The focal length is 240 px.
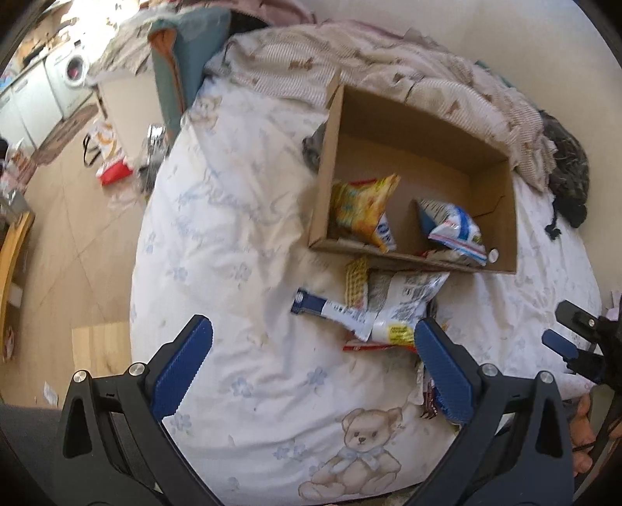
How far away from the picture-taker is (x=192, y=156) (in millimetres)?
338

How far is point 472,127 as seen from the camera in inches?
15.80

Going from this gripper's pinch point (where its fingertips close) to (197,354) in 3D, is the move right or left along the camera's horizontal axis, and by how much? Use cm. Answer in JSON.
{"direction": "left", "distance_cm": 4.9}

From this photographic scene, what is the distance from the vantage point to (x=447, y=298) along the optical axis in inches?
11.66

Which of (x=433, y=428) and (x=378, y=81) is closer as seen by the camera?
(x=433, y=428)

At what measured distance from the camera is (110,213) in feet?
2.444

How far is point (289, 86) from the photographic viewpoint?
1.568 ft

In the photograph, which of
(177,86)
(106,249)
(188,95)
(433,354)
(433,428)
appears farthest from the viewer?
(106,249)

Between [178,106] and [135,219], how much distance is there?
0.583 meters

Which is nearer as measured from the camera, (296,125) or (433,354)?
(433,354)

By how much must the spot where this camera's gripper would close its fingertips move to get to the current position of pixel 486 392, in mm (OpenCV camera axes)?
(53, 9, -82)

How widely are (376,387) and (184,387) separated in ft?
0.711

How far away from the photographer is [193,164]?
329 mm

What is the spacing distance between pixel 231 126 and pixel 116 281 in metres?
0.703

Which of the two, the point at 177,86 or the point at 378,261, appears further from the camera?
the point at 177,86

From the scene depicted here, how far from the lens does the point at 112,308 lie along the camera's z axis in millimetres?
602

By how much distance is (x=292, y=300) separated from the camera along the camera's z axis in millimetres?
258

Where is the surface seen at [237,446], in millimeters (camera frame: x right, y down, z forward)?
(-73, 193, 167)

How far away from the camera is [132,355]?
0.638 feet

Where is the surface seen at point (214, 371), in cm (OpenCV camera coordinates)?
(-10.0, 12.4, 20.6)

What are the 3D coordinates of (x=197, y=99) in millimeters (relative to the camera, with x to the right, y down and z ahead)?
(-260, -340, 419)

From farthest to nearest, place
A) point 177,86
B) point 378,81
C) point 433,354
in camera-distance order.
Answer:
point 378,81 > point 177,86 > point 433,354

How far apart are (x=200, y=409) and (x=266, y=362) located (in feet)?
0.294

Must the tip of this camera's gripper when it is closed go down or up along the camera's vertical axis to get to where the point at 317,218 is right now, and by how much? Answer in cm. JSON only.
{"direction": "up", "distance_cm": 6.7}

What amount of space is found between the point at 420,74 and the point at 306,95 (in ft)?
1.077

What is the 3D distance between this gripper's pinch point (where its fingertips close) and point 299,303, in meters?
0.127

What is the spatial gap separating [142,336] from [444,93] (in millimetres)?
710
